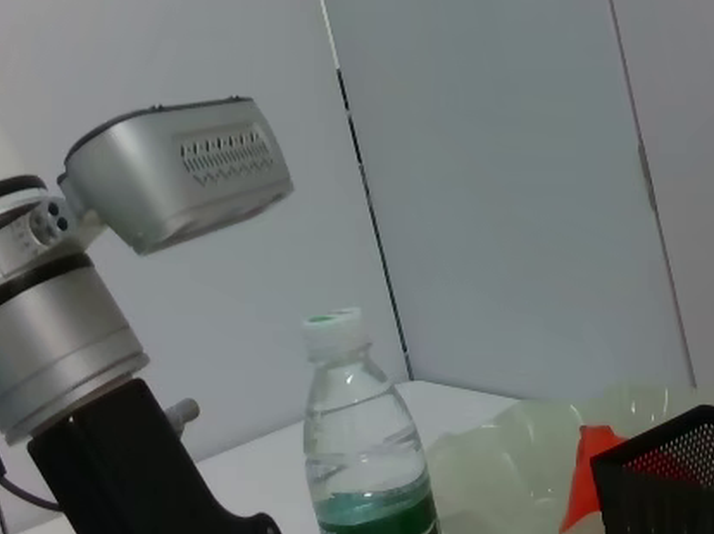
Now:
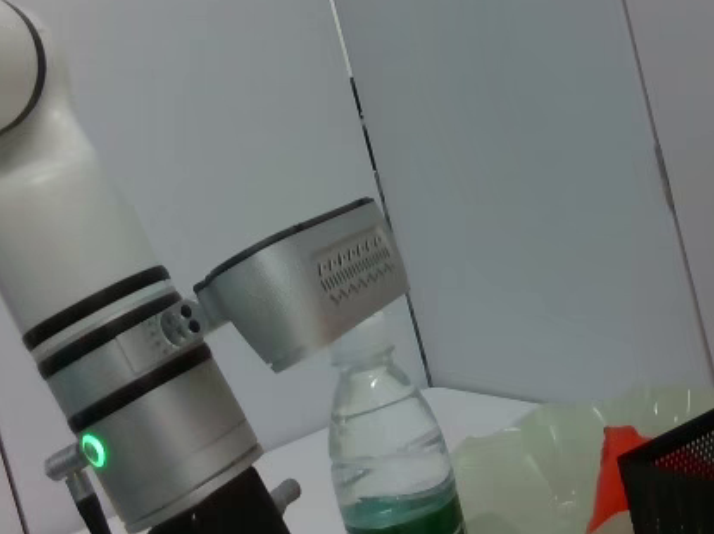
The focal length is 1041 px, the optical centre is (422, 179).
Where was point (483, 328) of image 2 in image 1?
[465, 323]
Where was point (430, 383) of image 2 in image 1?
[410, 376]
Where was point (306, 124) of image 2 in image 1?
[291, 115]
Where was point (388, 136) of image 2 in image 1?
[374, 129]
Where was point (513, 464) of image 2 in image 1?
[489, 461]
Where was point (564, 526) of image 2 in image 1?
[539, 523]
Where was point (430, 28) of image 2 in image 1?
[417, 21]
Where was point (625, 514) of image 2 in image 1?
[597, 515]
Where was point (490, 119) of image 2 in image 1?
[476, 114]
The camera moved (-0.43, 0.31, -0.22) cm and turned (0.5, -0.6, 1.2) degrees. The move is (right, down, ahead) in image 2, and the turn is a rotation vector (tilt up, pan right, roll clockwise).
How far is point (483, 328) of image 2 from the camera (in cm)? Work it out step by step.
In image 1: (465, 323)
Lens distortion: small
Without the rotation = (465, 323) rotated by (-0.5, 0.6, -1.2) degrees = (479, 331)
Shift in x = 479 − 483 = -4 px, too small to triangulate
Depth by eye ≈ 96.9 cm
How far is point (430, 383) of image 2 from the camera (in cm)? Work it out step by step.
In image 1: (410, 376)
Lens distortion: small
Without the rotation = (410, 376) rotated by (-0.5, 0.6, -1.2) degrees = (425, 386)
Shift in x = 425 − 430 = -5 px, too small to triangulate
Depth by eye ≈ 107.5 cm
